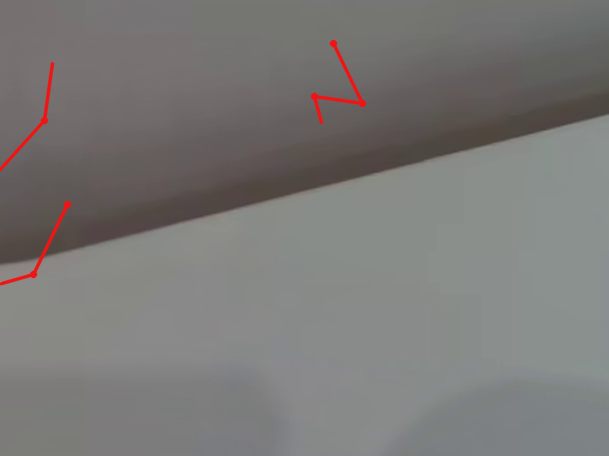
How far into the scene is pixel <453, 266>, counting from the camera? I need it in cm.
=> around 35 centimetres
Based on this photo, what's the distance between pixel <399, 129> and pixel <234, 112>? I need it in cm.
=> around 8 centimetres
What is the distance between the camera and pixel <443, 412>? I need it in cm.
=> around 31 centimetres
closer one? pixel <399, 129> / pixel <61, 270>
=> pixel <61, 270>
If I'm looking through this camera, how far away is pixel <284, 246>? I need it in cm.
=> around 34 centimetres
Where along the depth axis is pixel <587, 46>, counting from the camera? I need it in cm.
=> around 41 centimetres
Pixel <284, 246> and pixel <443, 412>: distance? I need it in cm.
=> around 7 centimetres
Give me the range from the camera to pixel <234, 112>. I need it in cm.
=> around 35 centimetres
